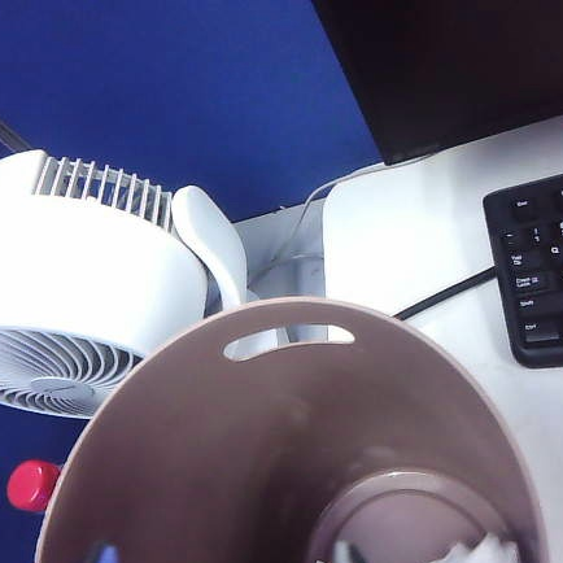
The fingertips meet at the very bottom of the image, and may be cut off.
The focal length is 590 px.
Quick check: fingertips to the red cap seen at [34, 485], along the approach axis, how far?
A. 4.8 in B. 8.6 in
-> B. 8.6 in
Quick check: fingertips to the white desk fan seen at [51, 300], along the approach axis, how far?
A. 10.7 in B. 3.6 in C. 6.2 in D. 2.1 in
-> A. 10.7 in
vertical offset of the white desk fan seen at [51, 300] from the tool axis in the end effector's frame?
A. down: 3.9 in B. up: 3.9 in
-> A. down: 3.9 in
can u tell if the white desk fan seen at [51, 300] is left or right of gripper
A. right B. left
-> B. left
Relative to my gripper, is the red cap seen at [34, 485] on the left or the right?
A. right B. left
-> B. left
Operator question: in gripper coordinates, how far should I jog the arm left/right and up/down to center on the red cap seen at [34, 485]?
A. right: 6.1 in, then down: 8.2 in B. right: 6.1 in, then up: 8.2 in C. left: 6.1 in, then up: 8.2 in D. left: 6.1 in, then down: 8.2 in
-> D. left: 6.1 in, then down: 8.2 in
